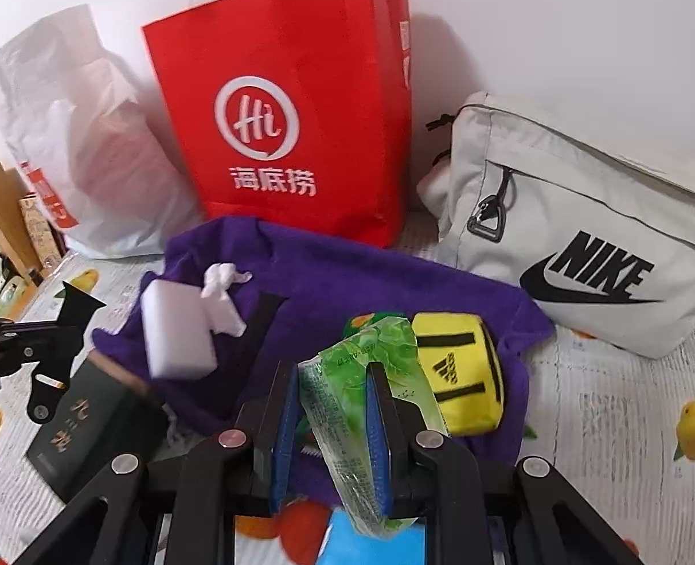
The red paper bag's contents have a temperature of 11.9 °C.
What depth does the camera see the surface at (x=107, y=197) at?
Answer: About 0.314 metres
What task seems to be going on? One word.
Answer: Grasping
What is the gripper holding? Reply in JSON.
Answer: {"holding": "crinkly green and clear plastic packet"}
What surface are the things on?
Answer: They are on a whitish, patterned surface against a pale wall.
Of the surface at (x=77, y=482) and the purple cloth at (x=352, y=282), which sits deeper in the scene?
Answer: The purple cloth at (x=352, y=282)
Looking from the camera, how much further away is the surface at (x=150, y=373) than the green tissue pack at (x=358, y=408)?
Answer: About 0.136 metres
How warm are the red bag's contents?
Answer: 11.9 °C
Between the purple cloth at (x=352, y=282) and the green tissue pack at (x=358, y=408), what's the distance?
Answer: About 0.239 metres
